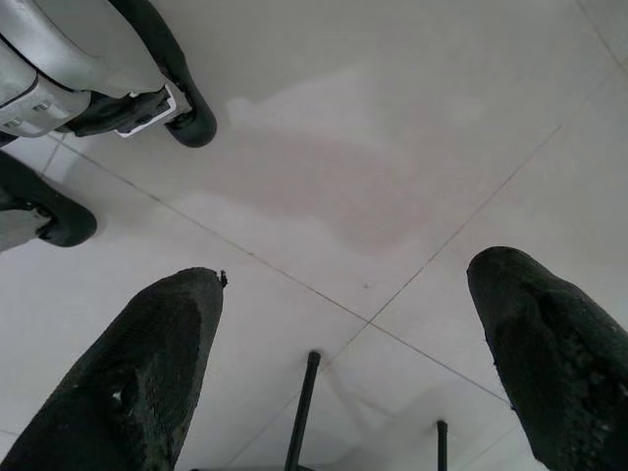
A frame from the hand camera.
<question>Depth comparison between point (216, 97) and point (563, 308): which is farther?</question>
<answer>Point (216, 97) lies farther out.</answer>
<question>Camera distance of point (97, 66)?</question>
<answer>Looks like 23.9 cm.</answer>
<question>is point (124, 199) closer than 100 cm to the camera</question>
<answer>Yes</answer>
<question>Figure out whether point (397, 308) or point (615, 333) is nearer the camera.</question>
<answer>Point (615, 333), by the look of it.</answer>
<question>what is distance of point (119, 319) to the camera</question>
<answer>Estimated at 7.3 cm.</answer>
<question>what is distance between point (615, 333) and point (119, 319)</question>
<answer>About 8.5 cm apart.</answer>
